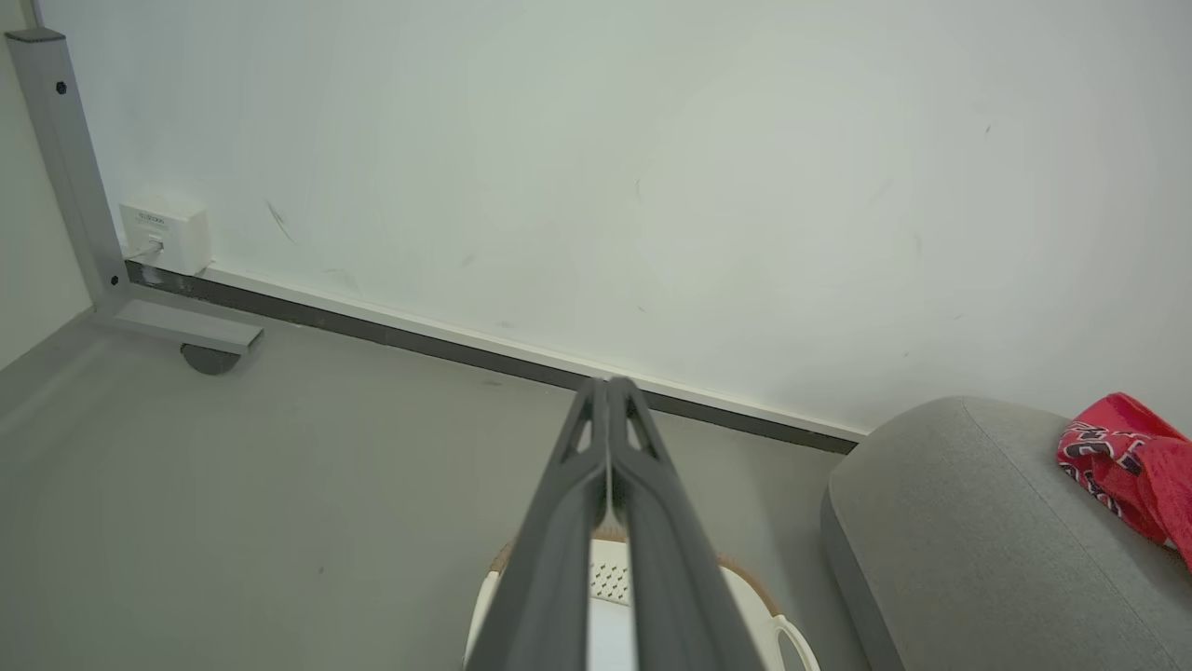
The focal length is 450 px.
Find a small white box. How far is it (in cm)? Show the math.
Position in the image: (168, 234)
Edge pixels: (163, 195), (168, 271)
Size in the image = sqrt((168 - 163)^2 + (271 - 195)^2) = 76 px
Physical size ≈ 10.4 cm
Distance from the camera = focal length * physical size / size in the image = 450 * 10.4 / 76 = 61.6 cm
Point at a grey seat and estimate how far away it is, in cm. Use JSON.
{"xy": [999, 576], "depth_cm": 42.6}
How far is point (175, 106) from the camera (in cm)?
54.4
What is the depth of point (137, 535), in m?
0.443
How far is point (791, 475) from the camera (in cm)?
84.7
